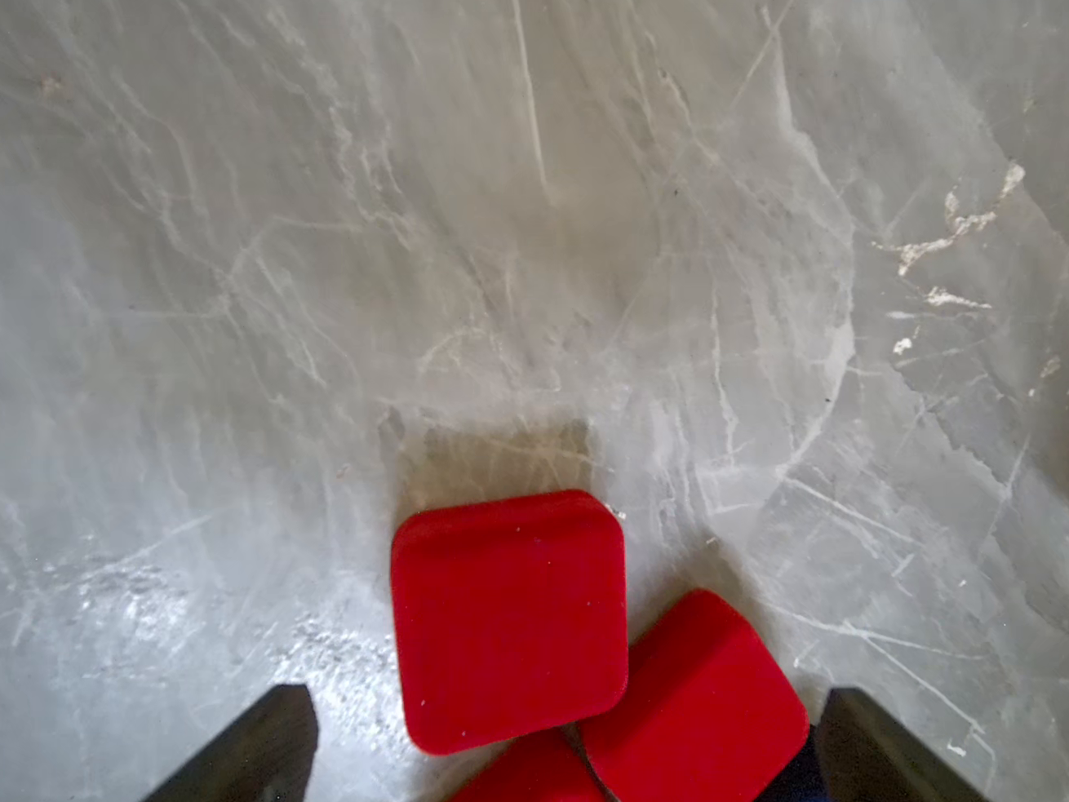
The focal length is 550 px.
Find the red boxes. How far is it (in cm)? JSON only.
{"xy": [506, 620], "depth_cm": 13.5}
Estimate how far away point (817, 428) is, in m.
0.18
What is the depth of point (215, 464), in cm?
13.1
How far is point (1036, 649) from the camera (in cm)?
23.3
